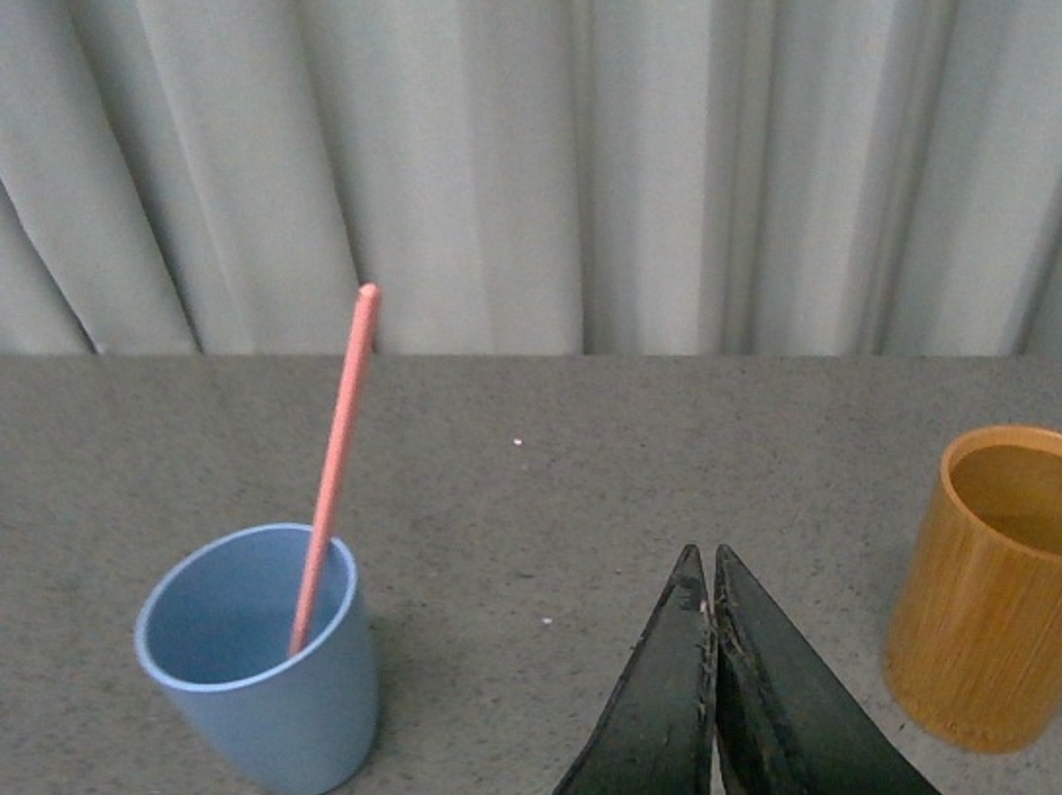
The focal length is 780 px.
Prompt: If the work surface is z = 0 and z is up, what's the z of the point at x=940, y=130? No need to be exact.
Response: It's 16 cm up.

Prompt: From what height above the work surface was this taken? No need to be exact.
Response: It's 34 cm up.

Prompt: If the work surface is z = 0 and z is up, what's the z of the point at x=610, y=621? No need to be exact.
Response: Its height is 0 cm.

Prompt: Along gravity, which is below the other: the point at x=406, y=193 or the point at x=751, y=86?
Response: The point at x=406, y=193 is lower.

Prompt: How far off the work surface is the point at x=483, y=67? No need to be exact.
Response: Its height is 22 cm.

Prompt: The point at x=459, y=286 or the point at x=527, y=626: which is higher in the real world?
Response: The point at x=459, y=286 is higher.

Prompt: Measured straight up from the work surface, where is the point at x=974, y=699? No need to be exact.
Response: Its height is 4 cm.

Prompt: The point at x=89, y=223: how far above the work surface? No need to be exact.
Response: It's 12 cm up.

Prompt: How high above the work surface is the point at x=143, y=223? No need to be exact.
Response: Its height is 11 cm.

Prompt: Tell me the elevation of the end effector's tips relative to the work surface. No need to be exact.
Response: I'd estimate 26 cm.

